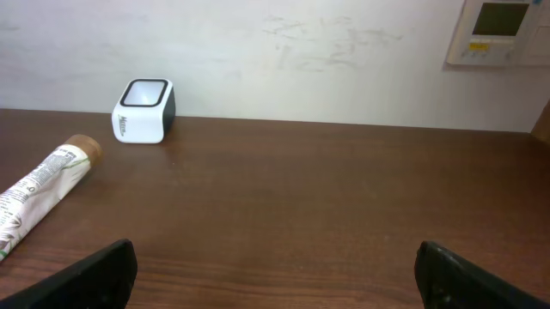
Give me the direct distance from the spot at pixel (x=39, y=286) to the spot at pixel (x=369, y=114). (in cm)
about 63.1 cm
Give me the direct distance from the spot at pixel (x=529, y=19) to the spot at pixel (x=512, y=46). (in cm)
about 4.8 cm
Give me the direct distance from the spot at pixel (x=493, y=143) to the spot at pixel (x=81, y=178). (in cm)
about 74.2 cm
In this picture, how far from the camera is the spot at pixel (x=192, y=64), in cm?
about 57.8 cm
Depth of the spot at pixel (x=369, y=114) from the viewer, in cm?
about 62.1 cm
distance from camera to the spot at pixel (x=512, y=46), in cm?
about 53.8 cm
